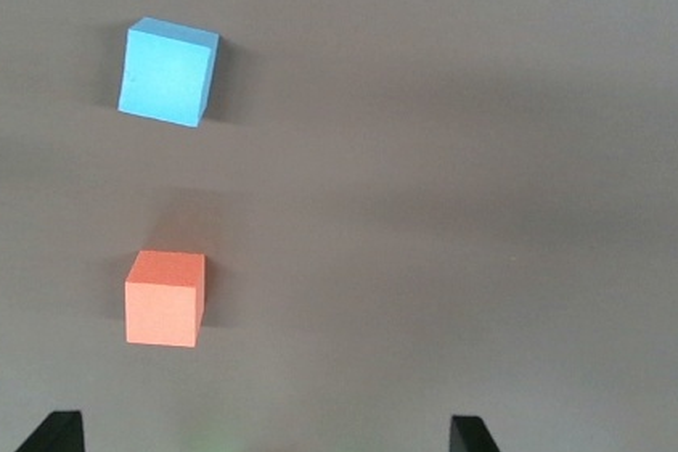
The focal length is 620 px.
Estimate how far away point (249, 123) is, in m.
0.535
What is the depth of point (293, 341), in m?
0.632
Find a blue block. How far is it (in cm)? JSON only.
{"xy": [167, 74], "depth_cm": 45.3}
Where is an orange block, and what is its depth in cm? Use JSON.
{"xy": [164, 296], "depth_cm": 53.8}
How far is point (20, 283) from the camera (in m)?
0.594
